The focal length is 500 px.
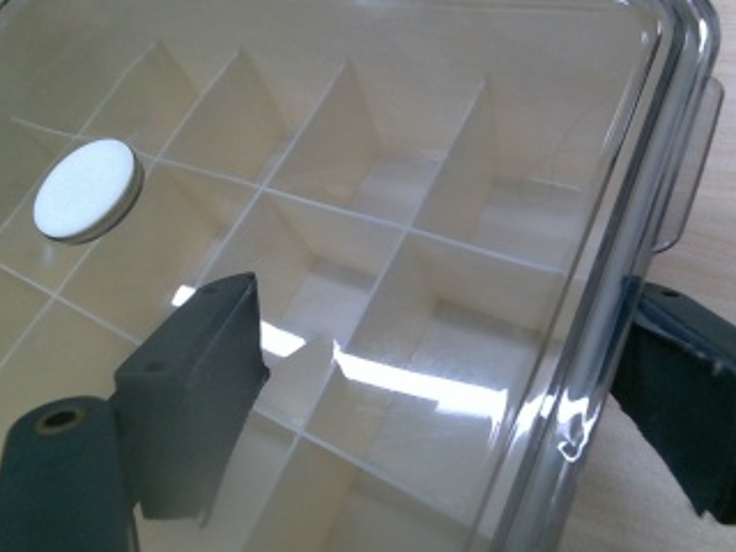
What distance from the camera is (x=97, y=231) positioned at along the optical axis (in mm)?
143

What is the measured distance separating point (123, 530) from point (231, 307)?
4.0 centimetres

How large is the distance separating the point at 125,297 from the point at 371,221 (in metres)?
0.112

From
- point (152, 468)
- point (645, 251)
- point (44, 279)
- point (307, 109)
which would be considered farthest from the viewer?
point (307, 109)

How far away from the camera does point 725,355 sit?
6.5 centimetres

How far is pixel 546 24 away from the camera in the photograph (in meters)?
0.139

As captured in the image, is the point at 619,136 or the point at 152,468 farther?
the point at 619,136

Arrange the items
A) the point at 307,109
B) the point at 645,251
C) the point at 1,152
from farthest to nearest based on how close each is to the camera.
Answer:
1. the point at 1,152
2. the point at 307,109
3. the point at 645,251

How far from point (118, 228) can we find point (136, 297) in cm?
3.0

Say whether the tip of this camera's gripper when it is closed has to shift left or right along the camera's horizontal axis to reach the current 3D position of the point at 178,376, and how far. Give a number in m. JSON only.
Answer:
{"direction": "left", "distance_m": 0.038}

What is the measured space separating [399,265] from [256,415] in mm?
82

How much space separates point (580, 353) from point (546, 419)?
0.043 ft

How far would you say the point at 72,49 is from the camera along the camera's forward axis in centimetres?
25.9

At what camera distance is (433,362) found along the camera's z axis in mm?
174

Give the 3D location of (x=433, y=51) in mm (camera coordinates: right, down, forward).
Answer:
(22, -75, 166)

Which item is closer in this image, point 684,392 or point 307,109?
point 684,392

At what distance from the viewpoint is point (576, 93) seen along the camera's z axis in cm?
15.1

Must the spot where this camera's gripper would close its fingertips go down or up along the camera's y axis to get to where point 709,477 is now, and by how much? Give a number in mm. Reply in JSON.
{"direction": "down", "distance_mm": 22}

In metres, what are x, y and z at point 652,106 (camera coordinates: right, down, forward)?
(0.060, -0.036, 0.103)

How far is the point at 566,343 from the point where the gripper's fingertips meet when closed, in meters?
0.035

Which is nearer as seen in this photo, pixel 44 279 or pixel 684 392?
pixel 684 392

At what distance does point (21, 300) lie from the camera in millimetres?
217

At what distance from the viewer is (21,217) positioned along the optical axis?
21.8 centimetres

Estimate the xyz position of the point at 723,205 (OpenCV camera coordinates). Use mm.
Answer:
(125, -25, 169)

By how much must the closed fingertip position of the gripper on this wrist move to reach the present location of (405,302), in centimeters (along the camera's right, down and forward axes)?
(-0.1, 0.2, 4.9)

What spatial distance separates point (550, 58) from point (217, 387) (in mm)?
132

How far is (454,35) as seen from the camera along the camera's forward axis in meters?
0.157
